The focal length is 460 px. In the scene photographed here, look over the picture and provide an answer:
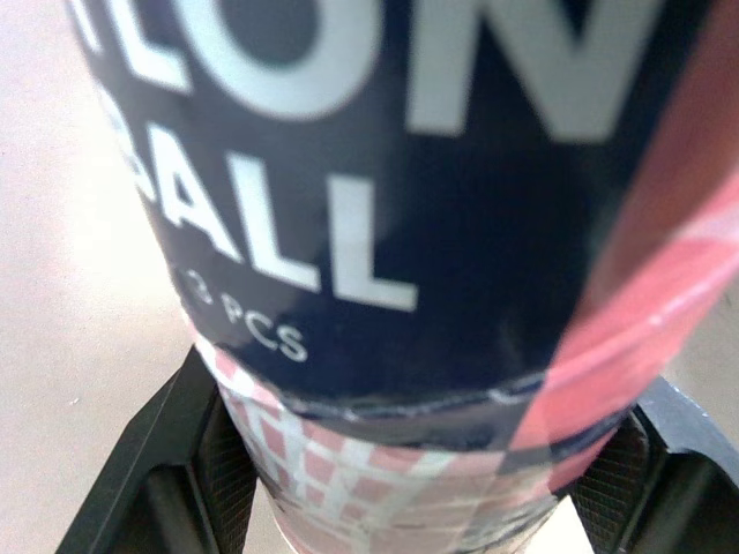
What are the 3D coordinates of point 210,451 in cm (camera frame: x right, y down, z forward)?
(-2.2, 2.4, 6.1)

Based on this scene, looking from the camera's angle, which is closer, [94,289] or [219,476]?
[219,476]

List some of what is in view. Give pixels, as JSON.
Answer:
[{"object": "tube", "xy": [381, 231]}]

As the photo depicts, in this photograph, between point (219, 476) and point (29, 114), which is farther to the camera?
point (29, 114)

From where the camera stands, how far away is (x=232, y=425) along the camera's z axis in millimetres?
68

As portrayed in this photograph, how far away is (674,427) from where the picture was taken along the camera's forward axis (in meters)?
0.060

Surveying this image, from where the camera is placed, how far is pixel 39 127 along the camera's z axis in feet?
0.415

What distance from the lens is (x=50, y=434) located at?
0.366 feet

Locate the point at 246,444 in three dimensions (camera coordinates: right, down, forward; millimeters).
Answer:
(-18, 25, 66)

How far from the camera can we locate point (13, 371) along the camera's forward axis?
0.114 metres

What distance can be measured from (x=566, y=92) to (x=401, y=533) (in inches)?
2.21

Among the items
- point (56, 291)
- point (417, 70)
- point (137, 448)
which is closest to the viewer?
point (417, 70)

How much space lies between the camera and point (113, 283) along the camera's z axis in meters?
0.119

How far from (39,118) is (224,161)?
125 mm

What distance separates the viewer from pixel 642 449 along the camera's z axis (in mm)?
60

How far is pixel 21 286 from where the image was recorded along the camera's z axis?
0.389ft

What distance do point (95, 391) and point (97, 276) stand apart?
0.030 meters

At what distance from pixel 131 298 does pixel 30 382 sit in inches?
1.26
